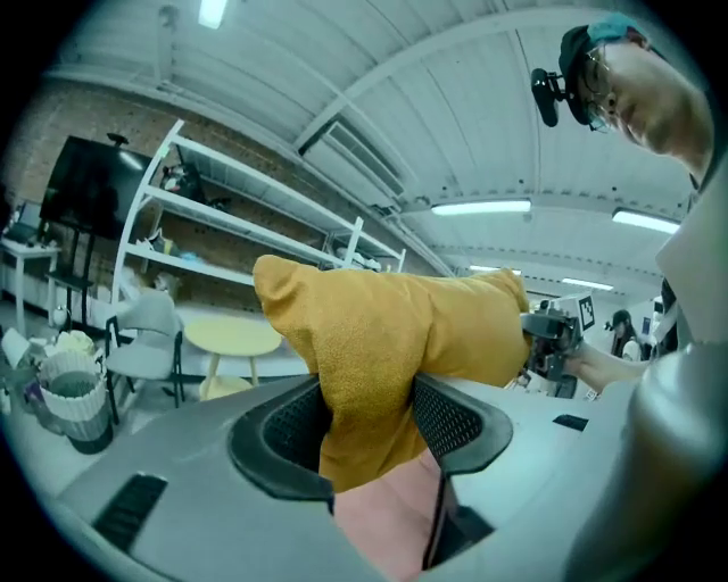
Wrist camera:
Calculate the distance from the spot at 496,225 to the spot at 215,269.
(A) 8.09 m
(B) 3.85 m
B
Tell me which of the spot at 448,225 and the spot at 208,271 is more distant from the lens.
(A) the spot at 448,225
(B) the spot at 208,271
A
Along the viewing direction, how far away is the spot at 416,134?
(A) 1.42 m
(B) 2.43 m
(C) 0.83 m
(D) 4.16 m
A
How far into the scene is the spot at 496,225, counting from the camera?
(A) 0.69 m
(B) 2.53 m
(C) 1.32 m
B
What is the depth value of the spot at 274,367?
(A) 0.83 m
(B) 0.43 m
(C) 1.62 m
C
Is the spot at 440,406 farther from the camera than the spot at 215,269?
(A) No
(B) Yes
A
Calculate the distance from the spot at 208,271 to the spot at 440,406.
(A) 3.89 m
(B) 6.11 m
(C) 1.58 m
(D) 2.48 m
C
